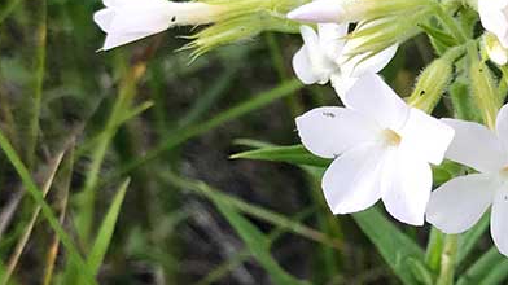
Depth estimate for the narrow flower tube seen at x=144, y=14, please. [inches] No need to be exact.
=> 9 in
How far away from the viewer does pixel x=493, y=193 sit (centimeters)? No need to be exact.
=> 22 cm
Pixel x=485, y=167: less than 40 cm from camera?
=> yep
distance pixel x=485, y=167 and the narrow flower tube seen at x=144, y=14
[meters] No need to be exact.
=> 0.05 m
